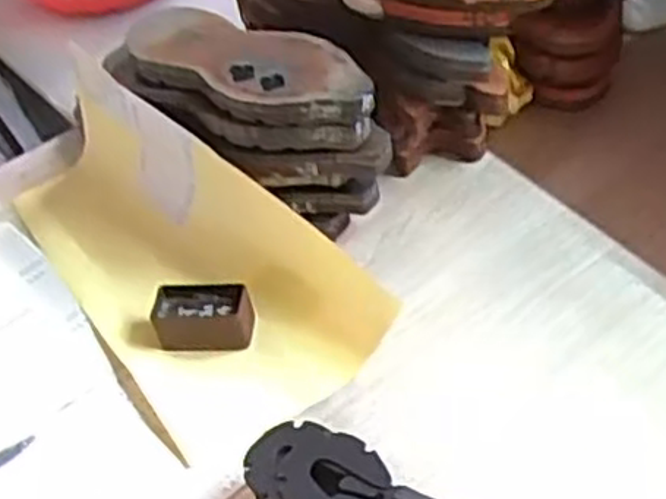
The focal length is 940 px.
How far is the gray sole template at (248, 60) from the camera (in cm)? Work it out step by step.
Opposite edges: (124, 42), (373, 100)
True size ≈ 18.8 cm
Apparent size = √((373 − 124)² + (100 − 42)²) = 256 px
Distance from the camera = focal length × true size ÷ apparent size = 940 × 18.8 ÷ 256 = 69.0 cm
